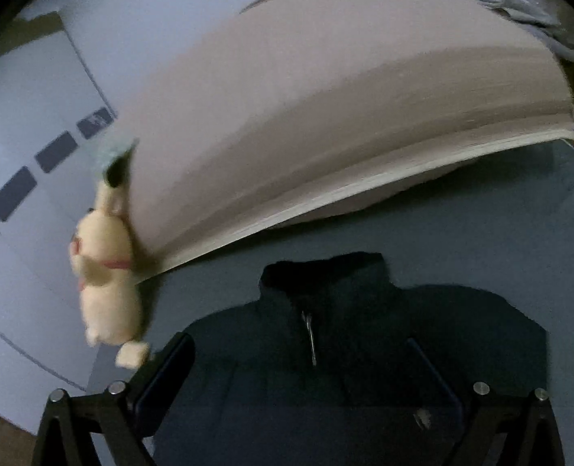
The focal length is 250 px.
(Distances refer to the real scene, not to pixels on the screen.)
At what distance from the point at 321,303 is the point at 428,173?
33.1cm

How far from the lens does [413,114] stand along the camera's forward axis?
299 millimetres

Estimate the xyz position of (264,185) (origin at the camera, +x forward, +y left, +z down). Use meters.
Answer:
(0.417, 0.037, -0.080)

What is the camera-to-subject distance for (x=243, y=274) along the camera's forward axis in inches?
18.26

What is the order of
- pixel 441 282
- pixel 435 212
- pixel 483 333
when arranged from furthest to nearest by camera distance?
pixel 435 212
pixel 441 282
pixel 483 333

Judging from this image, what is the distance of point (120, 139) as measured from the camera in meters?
0.547

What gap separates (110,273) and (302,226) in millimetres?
411

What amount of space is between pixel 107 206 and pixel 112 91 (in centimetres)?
145.1

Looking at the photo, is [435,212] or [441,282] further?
[435,212]

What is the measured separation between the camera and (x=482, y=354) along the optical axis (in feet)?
0.583

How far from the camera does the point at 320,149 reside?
0.362 m

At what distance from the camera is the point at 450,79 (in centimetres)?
25.2

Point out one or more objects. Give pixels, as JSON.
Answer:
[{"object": "jacket", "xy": [354, 341]}]

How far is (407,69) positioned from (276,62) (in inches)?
8.27

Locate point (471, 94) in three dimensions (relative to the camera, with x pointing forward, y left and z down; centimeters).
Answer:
(25.2, -26.5, -21.5)

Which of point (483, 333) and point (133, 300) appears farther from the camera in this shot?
point (133, 300)

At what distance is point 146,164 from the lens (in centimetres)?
48.0

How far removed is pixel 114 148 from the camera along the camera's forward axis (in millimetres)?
556
